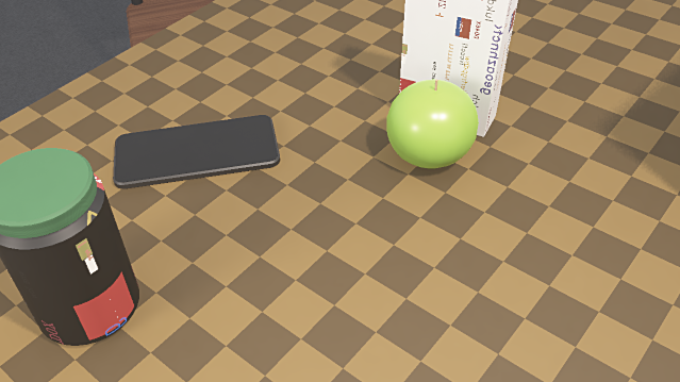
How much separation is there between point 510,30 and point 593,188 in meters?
0.159

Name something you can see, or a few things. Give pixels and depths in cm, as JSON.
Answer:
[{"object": "box", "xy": [461, 17], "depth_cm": 59.8}, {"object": "jar", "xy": [60, 244], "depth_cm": 42.0}, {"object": "phone", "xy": [195, 151], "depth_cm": 64.6}]

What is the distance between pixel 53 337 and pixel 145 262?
0.098 meters

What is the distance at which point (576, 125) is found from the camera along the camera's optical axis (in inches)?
26.82

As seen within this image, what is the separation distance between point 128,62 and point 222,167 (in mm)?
237

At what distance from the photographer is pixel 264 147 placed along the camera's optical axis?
0.650 m

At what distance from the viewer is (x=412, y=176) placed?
2.068 feet

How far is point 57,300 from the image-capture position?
453 mm

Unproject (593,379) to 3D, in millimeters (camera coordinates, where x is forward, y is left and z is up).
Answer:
(479, -176, -131)

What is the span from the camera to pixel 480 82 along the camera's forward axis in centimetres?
63.1

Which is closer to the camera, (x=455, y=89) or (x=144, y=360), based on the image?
(x=144, y=360)

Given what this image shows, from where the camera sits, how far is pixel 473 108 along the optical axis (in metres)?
0.604

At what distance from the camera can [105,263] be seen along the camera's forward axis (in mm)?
459

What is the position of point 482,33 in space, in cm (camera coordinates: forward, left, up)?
(59.8, -12.3, 13.6)

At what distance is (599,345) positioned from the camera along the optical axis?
19.63 inches

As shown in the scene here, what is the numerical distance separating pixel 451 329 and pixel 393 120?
196 millimetres
